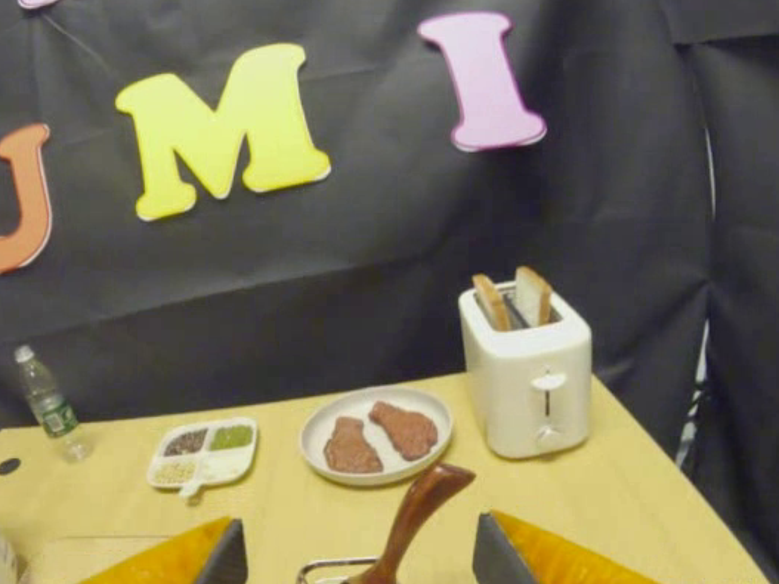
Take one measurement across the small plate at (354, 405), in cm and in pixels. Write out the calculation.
True span ≈ 20.5 cm
Edges: (300, 449), (452, 424)
Span in the image = √((452 - 300)² + (449 - 424)²) = 154 px
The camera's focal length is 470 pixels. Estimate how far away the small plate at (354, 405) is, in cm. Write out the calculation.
Depth = focal length × true span / span in the image = 470 × 20.5 / 154 = 62.6 cm
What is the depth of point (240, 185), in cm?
77.1
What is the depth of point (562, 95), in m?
0.709
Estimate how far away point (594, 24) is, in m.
0.644
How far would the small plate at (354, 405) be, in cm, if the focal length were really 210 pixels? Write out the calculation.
Depth = focal length × true span / span in the image = 210 × 20.5 / 154 = 28.0 cm
